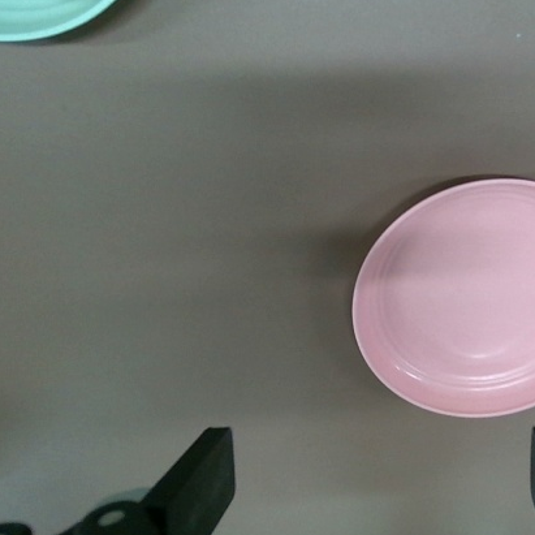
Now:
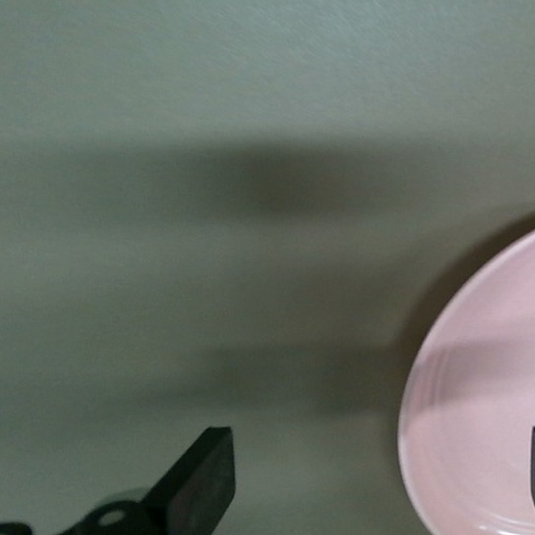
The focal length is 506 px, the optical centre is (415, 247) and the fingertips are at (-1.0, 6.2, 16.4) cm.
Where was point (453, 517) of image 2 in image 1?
[381, 357]
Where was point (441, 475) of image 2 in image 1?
[373, 330]
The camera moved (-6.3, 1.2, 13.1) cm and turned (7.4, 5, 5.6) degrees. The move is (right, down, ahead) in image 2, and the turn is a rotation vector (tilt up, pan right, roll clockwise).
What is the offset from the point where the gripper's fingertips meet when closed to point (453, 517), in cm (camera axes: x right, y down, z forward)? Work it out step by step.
In image 1: (381, 357)
Lens distortion: small
Without the rotation = (381, 357) rotated by (-7.4, -5, -5.6) degrees = (349, 434)
Parallax in x = 349 - 453 = -104 px
Pixels from centre = 349 - 415 = -66 px
Depth = (focal length * move right - pixels from centre * move ahead) / parallax = (506 * (-6.3) - (-66) * 13.1) / (-104) = (-3187.8 - (-864.6)) / (-104) = -2323.2 / (-104) = 22.3 cm
Right of the camera = (x - centre x) * depth / focal length = (453 - 415) * 22.3 / 506 = 1.7 cm
Down from the camera = (y - centre y) * depth / focal length = (517 - 247) * 22.3 / 506 = 11.9 cm
Offset = (right, down, depth) - fingertips = (1.7, 11.9, 22.3) - (-1.0, 6.2, 16.4) = (2.7, 5.7, 5.9) cm
Between the fingers? no
